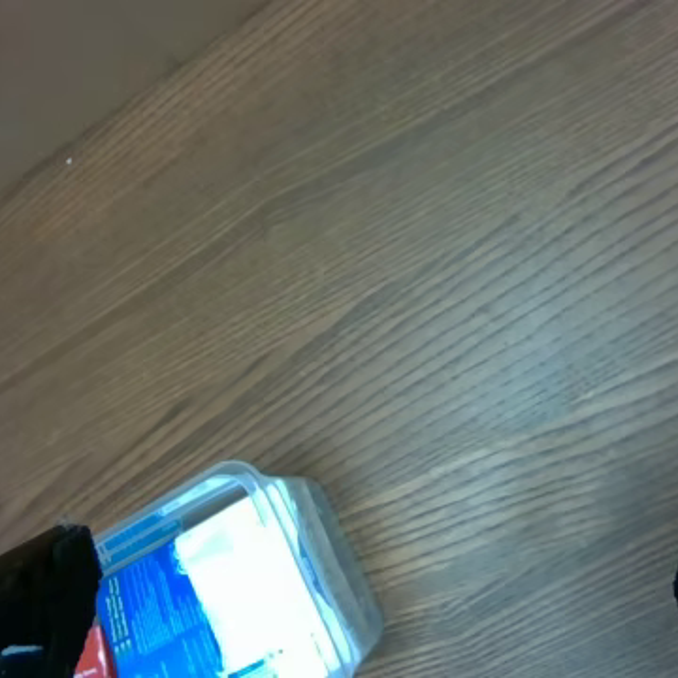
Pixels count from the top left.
**How far ahead of the fingertips is the container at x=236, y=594, measured along the gripper's pointing direction?
1) 18.8 centimetres 2) 4.9 centimetres 3) 9.6 centimetres 4) 37.0 centimetres**
1

**Which direction and how far sideways to align the fingertips with the container?
1) 8.4 centimetres to the left 2) 8.4 centimetres to the right**
1

